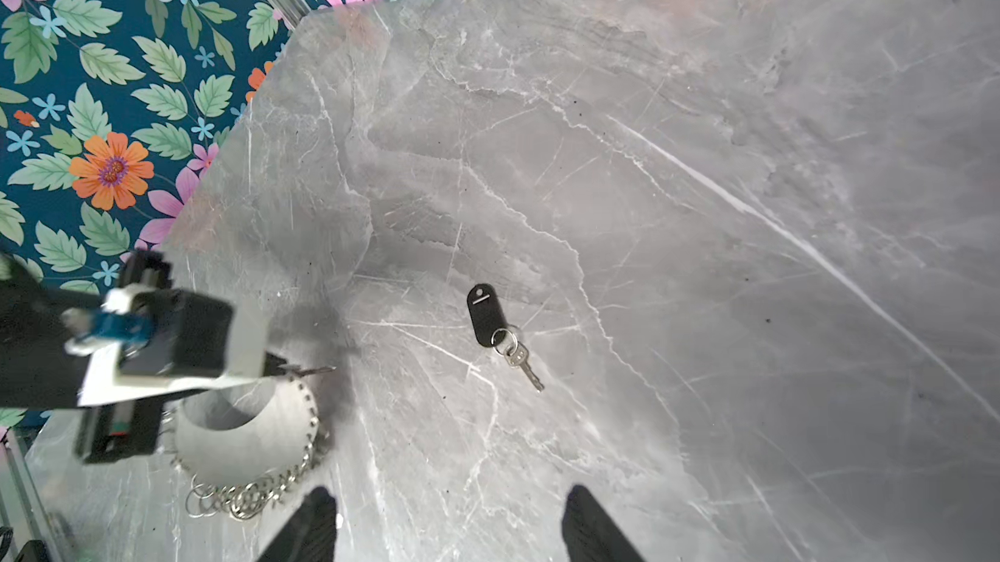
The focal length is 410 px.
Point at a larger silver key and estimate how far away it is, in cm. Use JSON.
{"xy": [517, 354], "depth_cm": 27.4}
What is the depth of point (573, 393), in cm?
24.9
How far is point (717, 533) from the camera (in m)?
0.194
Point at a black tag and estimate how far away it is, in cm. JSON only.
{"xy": [484, 308], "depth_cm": 29.8}
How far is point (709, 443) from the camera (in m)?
0.210
